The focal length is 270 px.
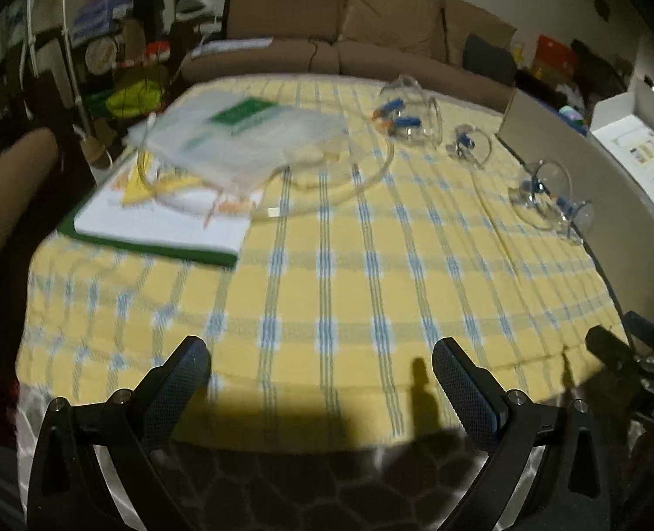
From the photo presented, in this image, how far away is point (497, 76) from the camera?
41.24 inches

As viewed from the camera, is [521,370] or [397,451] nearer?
[397,451]

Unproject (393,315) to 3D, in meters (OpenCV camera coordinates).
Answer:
(0.037, 0.028, 0.146)

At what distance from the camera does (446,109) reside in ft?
1.362

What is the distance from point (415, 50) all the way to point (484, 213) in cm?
142.3

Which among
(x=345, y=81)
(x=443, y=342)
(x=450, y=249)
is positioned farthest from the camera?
(x=345, y=81)

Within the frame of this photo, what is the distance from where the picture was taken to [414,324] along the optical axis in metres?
0.144

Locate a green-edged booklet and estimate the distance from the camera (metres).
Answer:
(163, 229), 0.169 metres

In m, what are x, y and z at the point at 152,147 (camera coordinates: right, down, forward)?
(-0.186, -0.127, 0.225)

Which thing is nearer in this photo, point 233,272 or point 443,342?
point 443,342

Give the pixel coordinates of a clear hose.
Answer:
(356, 182)

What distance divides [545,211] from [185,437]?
0.393m

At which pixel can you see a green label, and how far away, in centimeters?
(245, 112), 27.9 centimeters

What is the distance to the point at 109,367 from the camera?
0.345ft

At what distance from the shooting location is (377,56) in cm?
82.2

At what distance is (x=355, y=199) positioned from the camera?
205 millimetres

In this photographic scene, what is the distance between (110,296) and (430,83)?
115.1cm

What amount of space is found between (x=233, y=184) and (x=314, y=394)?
0.527 feet

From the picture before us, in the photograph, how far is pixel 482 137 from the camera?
1.152 feet

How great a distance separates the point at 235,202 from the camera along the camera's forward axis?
0.619ft
